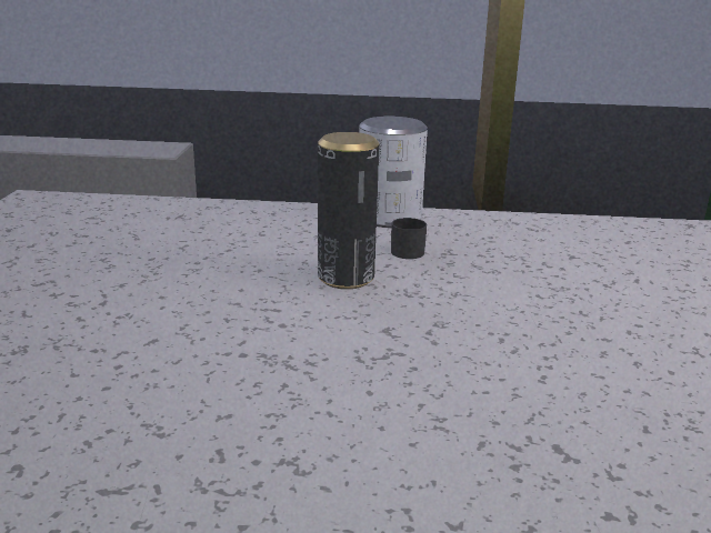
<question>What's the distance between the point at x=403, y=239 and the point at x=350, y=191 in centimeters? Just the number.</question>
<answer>11.9</answer>
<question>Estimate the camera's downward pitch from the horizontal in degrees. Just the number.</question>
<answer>24</answer>
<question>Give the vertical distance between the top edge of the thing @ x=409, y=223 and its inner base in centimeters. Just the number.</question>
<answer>2.4</answer>
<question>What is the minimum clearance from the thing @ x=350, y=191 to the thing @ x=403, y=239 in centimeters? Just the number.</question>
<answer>4.7</answer>
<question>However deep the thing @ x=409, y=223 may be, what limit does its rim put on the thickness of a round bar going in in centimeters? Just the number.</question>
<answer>3.3</answer>
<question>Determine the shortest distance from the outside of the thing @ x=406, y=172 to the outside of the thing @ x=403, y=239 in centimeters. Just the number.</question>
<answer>5.0</answer>
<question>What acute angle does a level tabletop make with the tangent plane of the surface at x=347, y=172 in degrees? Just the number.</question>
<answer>90</answer>
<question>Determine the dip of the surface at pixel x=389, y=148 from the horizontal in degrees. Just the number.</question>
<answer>90</answer>
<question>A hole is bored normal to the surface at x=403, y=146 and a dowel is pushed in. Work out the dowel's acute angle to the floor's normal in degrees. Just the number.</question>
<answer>90</answer>
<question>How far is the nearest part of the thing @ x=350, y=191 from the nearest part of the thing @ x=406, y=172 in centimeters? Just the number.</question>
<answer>11.3</answer>
